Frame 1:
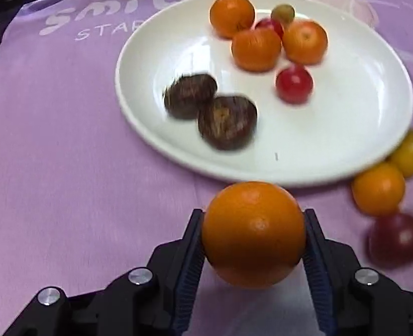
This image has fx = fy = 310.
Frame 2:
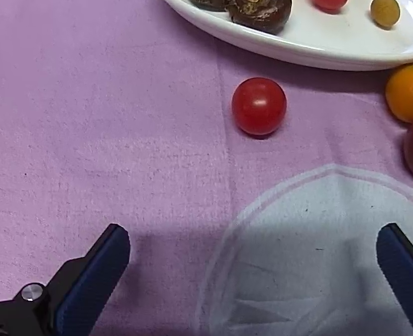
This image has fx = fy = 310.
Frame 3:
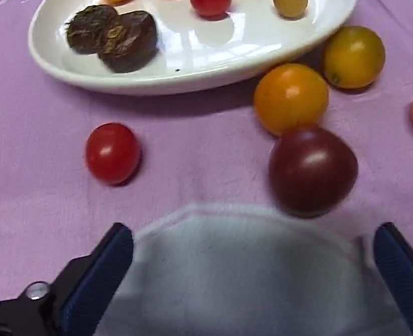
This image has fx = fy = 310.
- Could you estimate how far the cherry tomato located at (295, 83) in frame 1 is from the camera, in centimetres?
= 22.8
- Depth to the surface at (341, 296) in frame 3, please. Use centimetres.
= 11.5
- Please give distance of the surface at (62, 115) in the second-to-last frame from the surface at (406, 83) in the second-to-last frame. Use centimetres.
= 20.3
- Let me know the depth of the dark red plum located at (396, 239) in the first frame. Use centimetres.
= 15.1
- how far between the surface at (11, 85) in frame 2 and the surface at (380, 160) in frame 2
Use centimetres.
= 24.3
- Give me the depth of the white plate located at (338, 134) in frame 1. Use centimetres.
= 22.6
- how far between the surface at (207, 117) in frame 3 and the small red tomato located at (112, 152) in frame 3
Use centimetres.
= 5.6
